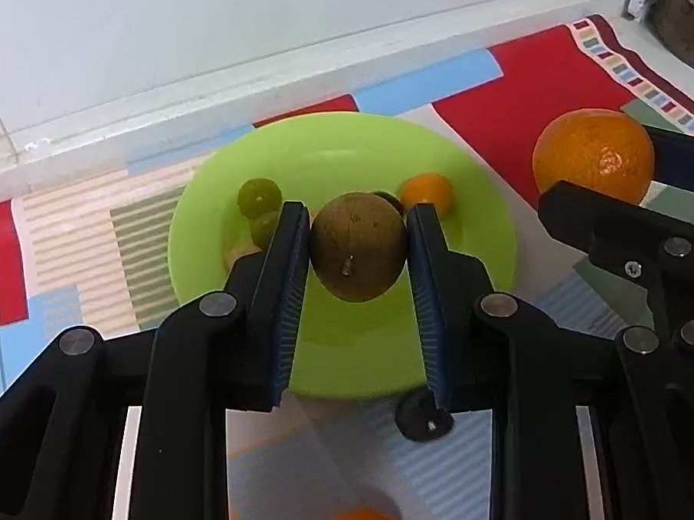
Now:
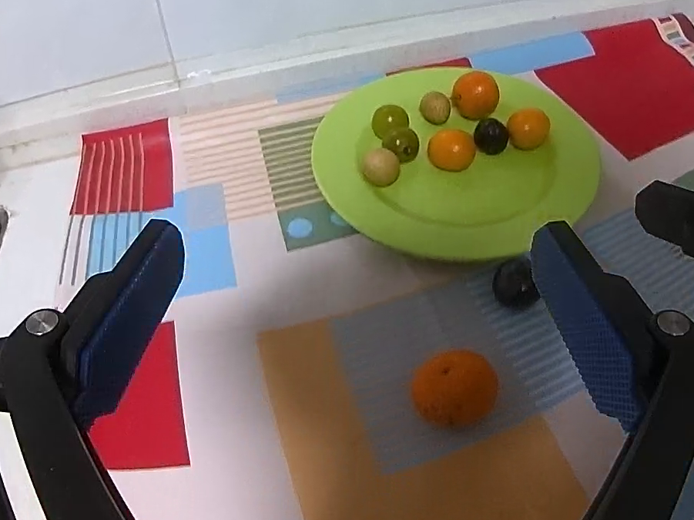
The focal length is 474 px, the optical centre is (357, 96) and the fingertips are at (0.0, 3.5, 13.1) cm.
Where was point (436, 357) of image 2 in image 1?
out of view
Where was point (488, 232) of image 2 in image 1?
[383, 345]
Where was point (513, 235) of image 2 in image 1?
[414, 353]
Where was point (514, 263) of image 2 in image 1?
[417, 395]
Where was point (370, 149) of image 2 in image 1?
[238, 237]
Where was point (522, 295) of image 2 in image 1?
[431, 432]
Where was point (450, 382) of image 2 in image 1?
out of view
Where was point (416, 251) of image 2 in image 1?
[305, 390]
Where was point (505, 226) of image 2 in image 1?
[402, 336]
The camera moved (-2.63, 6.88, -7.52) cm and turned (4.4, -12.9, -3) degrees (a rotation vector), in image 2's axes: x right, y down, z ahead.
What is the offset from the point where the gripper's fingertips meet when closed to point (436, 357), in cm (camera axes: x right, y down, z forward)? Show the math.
Match in image 1: out of view, so can't triangulate
Estimated depth ≈ 20.2 cm
Right of the camera ≈ 3.8 cm
Down from the camera ≈ 12.6 cm
From the fingertips = (right, down, depth) - fingertips = (3.8, 12.6, 20.2) - (0.0, 3.5, 13.1) = (3.8, 9.1, 7.1) cm
Between the fingers? no
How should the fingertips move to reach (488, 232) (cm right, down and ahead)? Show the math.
Match in image 1: (383, 345)
Lens distortion: too large to triangulate
Estimated depth ≈ 28.6 cm
Right of the camera ≈ 8.4 cm
Down from the camera ≈ 8.7 cm
From the fingertips = (right, down, depth) - fingertips = (8.4, 8.7, 28.6) - (0.0, 3.5, 13.1) = (8.4, 5.2, 15.5) cm
Between the fingers? no
